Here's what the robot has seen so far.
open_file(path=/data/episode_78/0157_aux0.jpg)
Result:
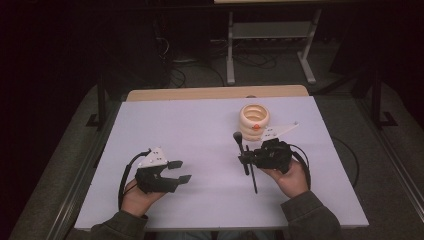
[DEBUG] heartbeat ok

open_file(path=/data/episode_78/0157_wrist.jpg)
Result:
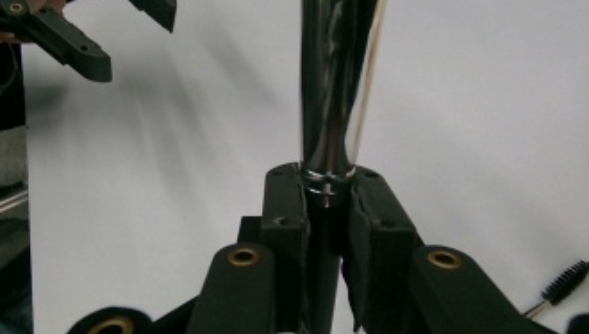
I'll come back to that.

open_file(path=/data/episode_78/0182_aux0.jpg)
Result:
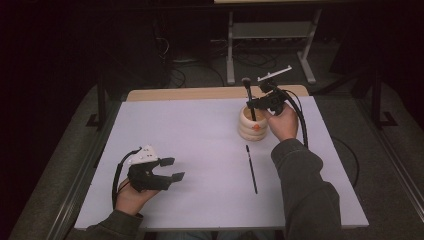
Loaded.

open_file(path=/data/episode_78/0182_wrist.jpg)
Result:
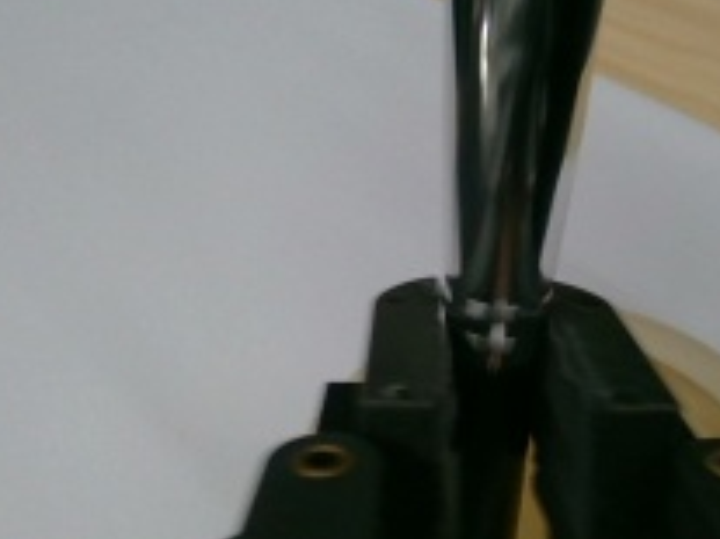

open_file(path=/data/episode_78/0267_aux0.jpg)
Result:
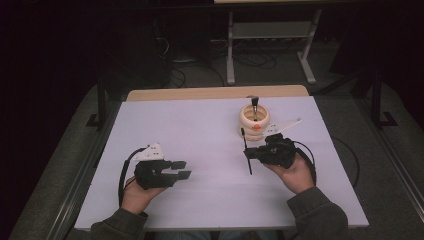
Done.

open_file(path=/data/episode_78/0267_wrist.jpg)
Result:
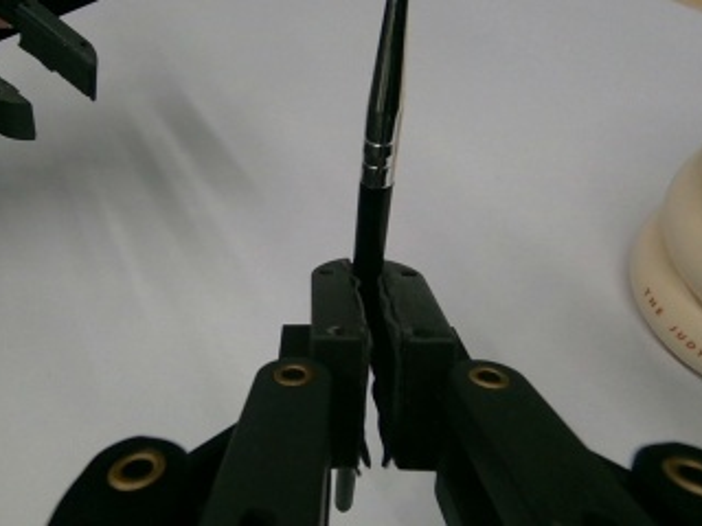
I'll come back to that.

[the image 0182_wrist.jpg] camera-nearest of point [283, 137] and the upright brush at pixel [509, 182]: upright brush at pixel [509, 182]
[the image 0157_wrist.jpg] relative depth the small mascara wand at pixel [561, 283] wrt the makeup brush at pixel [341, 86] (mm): 96
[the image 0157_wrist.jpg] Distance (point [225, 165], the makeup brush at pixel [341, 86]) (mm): 192
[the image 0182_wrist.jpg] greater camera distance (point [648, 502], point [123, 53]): point [123, 53]
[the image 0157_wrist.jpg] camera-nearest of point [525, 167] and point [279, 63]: point [525, 167]
